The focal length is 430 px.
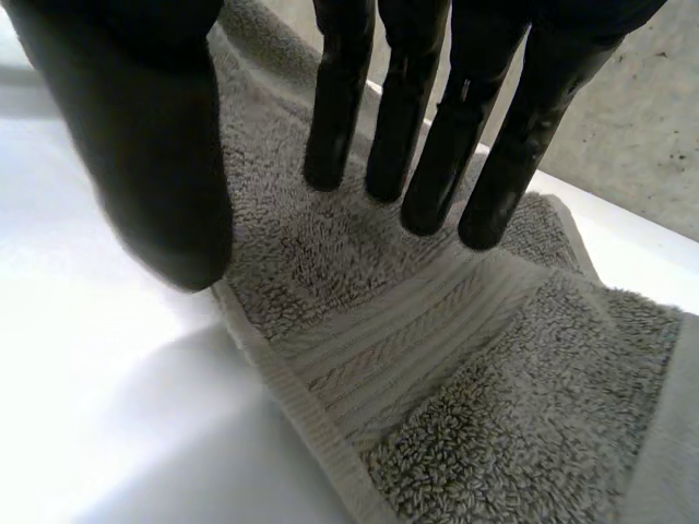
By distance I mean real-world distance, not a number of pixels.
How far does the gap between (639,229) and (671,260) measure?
0.057 metres

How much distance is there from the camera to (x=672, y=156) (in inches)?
19.47

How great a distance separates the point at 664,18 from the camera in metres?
0.469

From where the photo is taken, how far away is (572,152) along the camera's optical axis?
1.818 ft

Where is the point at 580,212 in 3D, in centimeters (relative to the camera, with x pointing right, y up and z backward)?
(26.9, 5.3, -49.1)

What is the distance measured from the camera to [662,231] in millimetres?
499

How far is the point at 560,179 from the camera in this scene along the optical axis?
1.870 feet

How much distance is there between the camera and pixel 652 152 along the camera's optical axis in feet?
1.655

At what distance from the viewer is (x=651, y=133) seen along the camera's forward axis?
0.501 metres

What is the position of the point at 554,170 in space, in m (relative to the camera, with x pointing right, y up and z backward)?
(0.279, 0.117, -0.572)

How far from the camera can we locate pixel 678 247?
474mm

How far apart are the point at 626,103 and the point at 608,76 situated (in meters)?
0.038

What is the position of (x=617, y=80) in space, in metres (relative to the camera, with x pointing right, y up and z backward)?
(0.324, 0.212, -0.507)

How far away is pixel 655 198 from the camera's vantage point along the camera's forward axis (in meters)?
0.514
